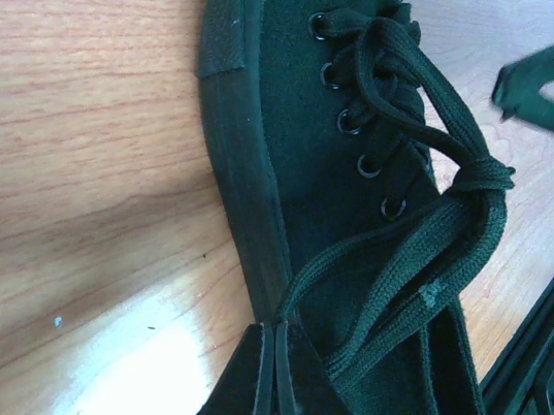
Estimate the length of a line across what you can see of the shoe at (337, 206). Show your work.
Real size: about 9.0 cm
Edges: (221, 197), (506, 220)
Size in the image = sqrt((506 - 221)^2 + (220 - 197)^2) = 286 px
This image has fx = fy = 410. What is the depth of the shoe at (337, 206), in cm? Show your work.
Depth = focal length * real size / size in the image = 410 * 9.0 / 286 = 12.9 cm
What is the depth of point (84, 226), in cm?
11.7
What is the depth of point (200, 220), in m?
0.142
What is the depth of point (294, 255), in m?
0.133
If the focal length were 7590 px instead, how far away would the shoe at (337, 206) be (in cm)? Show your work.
Depth = focal length * real size / size in the image = 7590 * 9.0 / 286 = 238.8 cm
